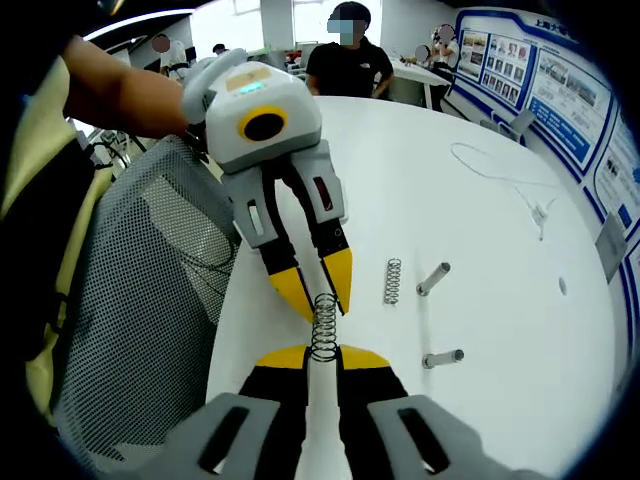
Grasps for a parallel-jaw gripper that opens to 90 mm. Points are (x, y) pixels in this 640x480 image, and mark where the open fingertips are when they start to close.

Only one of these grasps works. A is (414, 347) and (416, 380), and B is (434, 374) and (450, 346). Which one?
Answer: B

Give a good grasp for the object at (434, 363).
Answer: [[440, 343], [442, 375]]

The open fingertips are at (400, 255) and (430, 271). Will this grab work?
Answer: No

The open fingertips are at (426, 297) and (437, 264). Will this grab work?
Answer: Yes

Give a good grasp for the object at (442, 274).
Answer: [[412, 267], [452, 293]]

